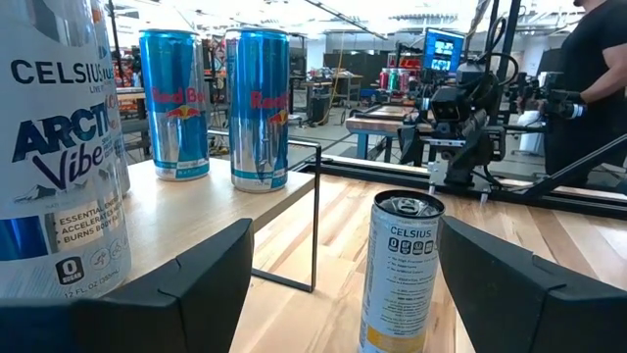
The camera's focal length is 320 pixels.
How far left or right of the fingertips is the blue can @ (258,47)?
5.6cm to the left
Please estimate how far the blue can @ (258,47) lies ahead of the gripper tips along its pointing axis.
~17.2cm
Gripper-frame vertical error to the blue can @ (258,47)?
6.8cm up
